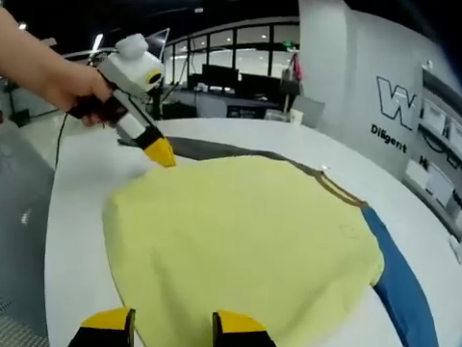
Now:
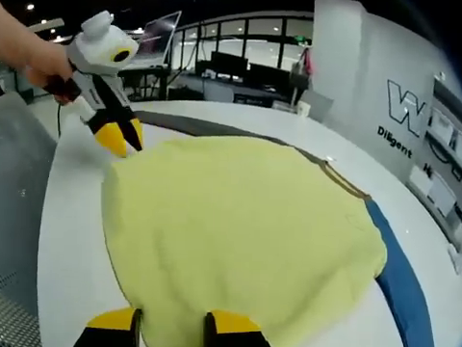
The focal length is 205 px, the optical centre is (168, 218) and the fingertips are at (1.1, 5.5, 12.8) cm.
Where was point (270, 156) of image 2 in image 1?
[267, 172]
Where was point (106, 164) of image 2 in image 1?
[106, 190]
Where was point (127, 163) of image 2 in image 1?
[126, 190]
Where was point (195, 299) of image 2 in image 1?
[196, 313]
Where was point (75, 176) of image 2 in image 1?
[76, 202]
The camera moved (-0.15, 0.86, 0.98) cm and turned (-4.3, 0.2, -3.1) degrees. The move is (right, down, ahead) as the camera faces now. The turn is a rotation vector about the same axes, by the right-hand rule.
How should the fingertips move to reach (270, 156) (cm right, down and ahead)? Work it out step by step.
Match in image 1: (267, 172)
Lens distortion: too large to triangulate
Estimated depth ≈ 28.4 cm
Right of the camera ≈ 16.2 cm
Down from the camera ≈ -9.7 cm
Offset = (right, down, depth) − fingertips = (16.2, -9.7, 28.4) − (1.1, 5.5, 12.8) = (15.1, -15.2, 15.6) cm
Between the fingers? no
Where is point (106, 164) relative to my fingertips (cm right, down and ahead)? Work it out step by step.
Match in image 1: (106, 190)
Lens distortion: small
With the camera's turn undone = (106, 190) rotated by (4.3, -0.2, 3.1) degrees = (106, 171)
Parallax in y = 171 − 164 = 7 px, too small to triangulate
Estimated depth ≈ 26.4 cm
Right of the camera ≈ -8.5 cm
Down from the camera ≈ -7.4 cm
Offset = (right, down, depth) − fingertips = (-8.5, -7.4, 26.4) − (1.1, 5.5, 12.8) = (-9.6, -12.9, 13.6) cm
Between the fingers? no
